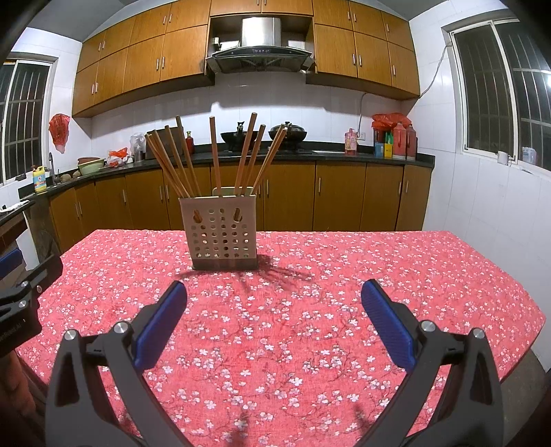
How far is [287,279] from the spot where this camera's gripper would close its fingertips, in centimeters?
24.2

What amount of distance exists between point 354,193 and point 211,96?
5.193ft

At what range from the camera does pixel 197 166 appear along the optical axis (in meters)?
1.401

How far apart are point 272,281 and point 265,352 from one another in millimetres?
149

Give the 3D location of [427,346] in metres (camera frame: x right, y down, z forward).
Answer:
(0.056, 0.045, 0.053)

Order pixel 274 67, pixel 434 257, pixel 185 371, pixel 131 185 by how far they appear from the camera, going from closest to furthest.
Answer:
pixel 185 371 → pixel 434 257 → pixel 131 185 → pixel 274 67

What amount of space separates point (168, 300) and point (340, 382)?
0.664 ft

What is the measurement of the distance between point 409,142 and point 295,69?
1.295m

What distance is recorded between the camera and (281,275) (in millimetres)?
374

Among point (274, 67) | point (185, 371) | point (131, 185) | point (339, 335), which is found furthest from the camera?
point (274, 67)

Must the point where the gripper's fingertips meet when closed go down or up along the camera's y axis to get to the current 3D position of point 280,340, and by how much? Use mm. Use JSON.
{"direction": "down", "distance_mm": 110}

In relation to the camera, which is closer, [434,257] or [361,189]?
[434,257]

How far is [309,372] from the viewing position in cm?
19.2

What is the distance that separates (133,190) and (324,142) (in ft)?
5.843

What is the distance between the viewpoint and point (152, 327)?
0.069 meters

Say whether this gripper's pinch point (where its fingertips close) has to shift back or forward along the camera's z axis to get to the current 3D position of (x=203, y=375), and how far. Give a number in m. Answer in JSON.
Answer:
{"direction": "forward", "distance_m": 0.051}

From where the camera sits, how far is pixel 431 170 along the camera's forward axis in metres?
1.526

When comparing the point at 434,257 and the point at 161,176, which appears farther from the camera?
the point at 161,176

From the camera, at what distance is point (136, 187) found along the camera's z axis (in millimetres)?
1405

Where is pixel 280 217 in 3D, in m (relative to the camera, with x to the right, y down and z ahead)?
(0.045, -0.050, 1.593)

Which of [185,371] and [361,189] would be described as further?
[361,189]

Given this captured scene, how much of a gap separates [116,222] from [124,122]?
1132 mm

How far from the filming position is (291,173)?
4.841ft

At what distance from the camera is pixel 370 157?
1521 mm

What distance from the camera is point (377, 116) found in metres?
1.796

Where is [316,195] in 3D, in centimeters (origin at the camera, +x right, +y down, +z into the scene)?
(30.8, -21.8, 154.7)

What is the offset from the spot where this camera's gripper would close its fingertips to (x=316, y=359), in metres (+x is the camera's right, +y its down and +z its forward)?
(0.048, 0.122, 0.079)
